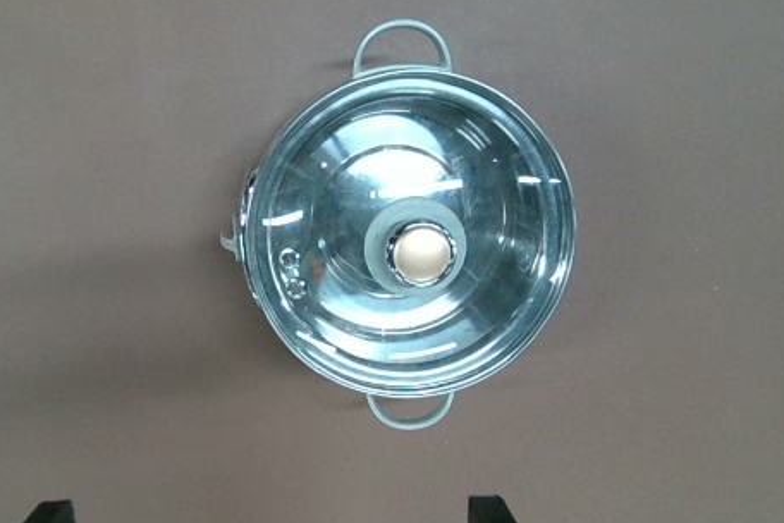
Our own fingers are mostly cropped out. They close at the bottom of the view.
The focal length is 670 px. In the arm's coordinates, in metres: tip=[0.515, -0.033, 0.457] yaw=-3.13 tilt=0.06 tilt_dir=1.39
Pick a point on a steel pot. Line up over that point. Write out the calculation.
Steel pot: at (406, 221)
Going straight down, the gripper lands at: (304, 260)
Error right in the image ≈ 0.071 m
Error up in the image ≈ 0.039 m
Image right, in the arm's axes = (cos(yaw), sin(yaw)) = (cos(-3.13), sin(-3.13)) = (-1.000, -0.012)
Image up, in the arm's axes = (-sin(yaw), cos(yaw)) = (0.012, -1.000)
Move = error right · image right + error up · image up = 0.071 · (-1.000, -0.012) + 0.039 · (0.012, -1.000) = (-0.071, -0.040) m
Target = tip + move = (0.515, -0.033) + (-0.071, -0.040) = (0.444, -0.073) m
Distance to move = √((-0.071)² + (-0.040)²) = 0.081 m
Lined up before the move (within 0.02 m)? 0.081 ≥ 0.02, so no
